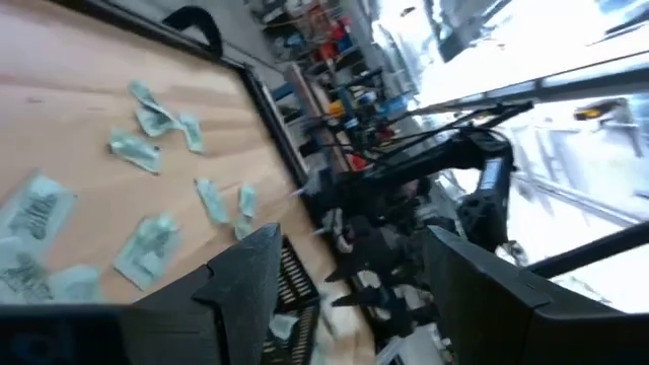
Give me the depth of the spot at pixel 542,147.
3.473 m
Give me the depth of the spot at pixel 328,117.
1.818 m
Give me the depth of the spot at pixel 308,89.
1.793 m
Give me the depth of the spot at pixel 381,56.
4.062 m
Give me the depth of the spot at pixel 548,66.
2.885 m
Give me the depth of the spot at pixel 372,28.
4.009 m
